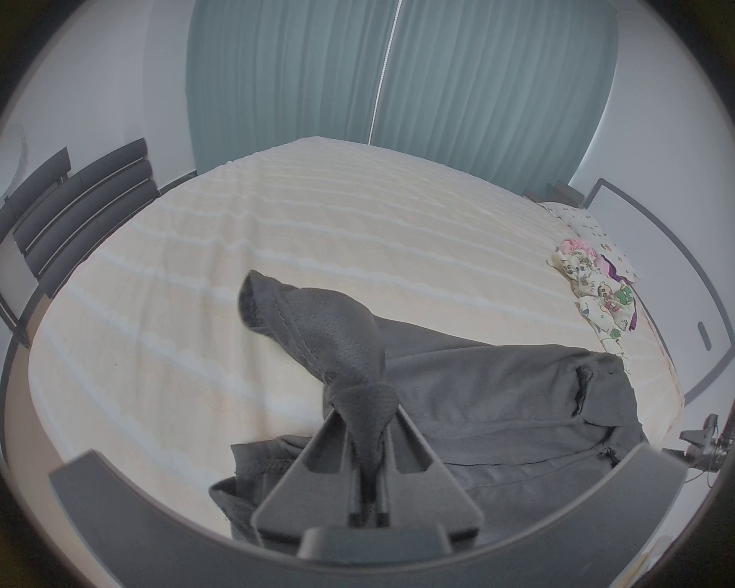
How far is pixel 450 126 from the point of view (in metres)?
1.053

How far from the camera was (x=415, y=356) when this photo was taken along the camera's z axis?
158 mm

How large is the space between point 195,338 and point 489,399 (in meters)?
0.258

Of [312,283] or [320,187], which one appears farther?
[320,187]

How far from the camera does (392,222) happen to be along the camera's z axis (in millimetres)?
334

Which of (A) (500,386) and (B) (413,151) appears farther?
(B) (413,151)

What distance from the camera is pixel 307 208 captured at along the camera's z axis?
31.8 cm

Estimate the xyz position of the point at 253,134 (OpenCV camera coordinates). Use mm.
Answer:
(-919, -1304, 1220)

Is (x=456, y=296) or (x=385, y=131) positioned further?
(x=385, y=131)

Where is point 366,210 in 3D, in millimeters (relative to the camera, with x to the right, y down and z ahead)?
(0, -151, 345)

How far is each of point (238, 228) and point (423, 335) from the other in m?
0.281

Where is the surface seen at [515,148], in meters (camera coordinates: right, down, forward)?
(1.108, -1.085, 1.047)

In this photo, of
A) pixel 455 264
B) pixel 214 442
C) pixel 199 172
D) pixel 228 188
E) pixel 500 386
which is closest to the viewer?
pixel 214 442

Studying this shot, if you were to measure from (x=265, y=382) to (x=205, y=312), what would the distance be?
0.094 meters

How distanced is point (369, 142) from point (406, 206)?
1221 mm

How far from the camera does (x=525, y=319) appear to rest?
0.779ft

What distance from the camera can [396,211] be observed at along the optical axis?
0.372m

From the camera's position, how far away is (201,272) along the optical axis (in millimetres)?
187

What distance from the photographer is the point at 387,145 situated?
122.0 cm

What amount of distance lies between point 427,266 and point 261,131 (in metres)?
1.827

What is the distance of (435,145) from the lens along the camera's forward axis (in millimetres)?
1172

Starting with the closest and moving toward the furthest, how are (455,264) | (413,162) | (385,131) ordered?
(455,264) < (413,162) < (385,131)

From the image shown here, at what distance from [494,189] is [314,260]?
1106 mm
